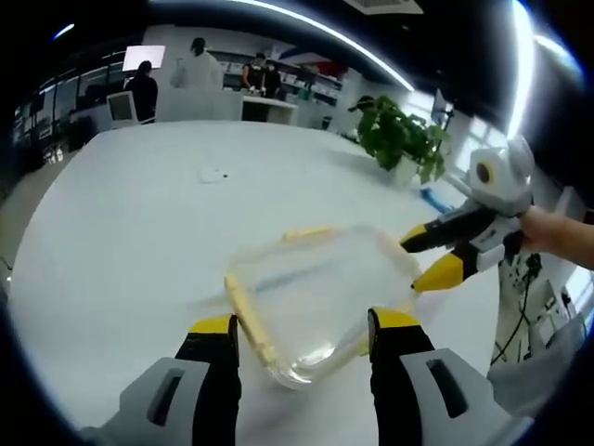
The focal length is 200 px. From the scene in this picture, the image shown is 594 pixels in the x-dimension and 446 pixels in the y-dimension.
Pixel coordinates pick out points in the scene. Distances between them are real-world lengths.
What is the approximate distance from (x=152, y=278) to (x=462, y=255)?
307 mm

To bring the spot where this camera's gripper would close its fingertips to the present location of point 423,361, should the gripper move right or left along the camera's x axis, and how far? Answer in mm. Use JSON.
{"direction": "right", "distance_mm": 48}

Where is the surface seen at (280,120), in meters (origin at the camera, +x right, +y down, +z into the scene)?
(-0.316, -1.478, 2.525)

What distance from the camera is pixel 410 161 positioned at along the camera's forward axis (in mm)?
572

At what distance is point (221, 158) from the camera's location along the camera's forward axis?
1.425ft

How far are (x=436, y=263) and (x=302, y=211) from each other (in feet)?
0.781

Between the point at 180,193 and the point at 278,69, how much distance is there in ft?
12.871

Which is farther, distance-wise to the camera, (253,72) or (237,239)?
(253,72)

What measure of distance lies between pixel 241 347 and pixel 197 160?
41.2 centimetres

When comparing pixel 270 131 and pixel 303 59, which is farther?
pixel 303 59

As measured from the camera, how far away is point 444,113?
1.533 metres

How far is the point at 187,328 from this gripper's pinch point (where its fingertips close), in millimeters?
113

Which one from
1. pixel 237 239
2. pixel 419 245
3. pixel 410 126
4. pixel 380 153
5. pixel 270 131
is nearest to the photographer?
pixel 419 245

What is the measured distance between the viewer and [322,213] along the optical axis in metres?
0.355

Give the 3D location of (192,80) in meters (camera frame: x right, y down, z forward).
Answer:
(-0.957, -1.247, 1.167)

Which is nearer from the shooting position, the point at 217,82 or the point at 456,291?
the point at 456,291

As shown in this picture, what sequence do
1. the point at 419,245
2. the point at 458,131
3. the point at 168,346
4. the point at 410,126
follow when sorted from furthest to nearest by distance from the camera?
the point at 458,131 → the point at 410,126 → the point at 419,245 → the point at 168,346

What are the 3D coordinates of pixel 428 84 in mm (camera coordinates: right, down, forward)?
(2893, -3233, 2985)

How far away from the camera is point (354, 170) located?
24.76 inches

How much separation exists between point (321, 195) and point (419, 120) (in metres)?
0.505

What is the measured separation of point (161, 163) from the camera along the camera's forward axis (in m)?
0.350

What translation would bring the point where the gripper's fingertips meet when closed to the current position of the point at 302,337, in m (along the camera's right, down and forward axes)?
(0.002, 0.047, 0.027)

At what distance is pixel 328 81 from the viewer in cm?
364.5

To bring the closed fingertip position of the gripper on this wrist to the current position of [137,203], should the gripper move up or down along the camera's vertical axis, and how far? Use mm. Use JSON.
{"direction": "up", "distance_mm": 85}

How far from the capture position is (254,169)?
0.427 meters

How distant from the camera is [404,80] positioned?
329.3 centimetres

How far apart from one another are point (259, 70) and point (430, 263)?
138.29 inches
